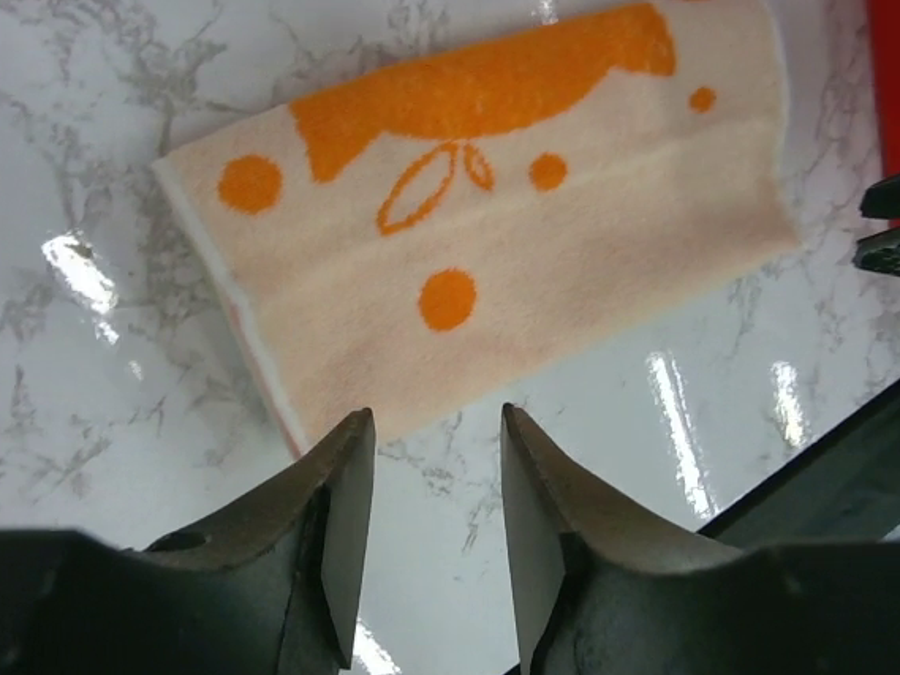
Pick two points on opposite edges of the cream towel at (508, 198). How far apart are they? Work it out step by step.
Physical span ≈ 13.2 cm
Opposite edges: (445, 54), (576, 350)
Span in pixels = √((576 − 445)² + (350 − 54)²) = 324 px
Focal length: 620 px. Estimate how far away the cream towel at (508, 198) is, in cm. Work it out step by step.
Distance from the camera = focal length × physical span ÷ span in pixels = 620 × 13.2 ÷ 324 = 25.3 cm
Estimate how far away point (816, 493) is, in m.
0.410
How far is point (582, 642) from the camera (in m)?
0.061
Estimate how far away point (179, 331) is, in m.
0.226
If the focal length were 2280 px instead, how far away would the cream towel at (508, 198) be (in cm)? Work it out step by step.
Distance from the camera = focal length × physical span ÷ span in pixels = 2280 × 13.2 ÷ 324 = 92.9 cm
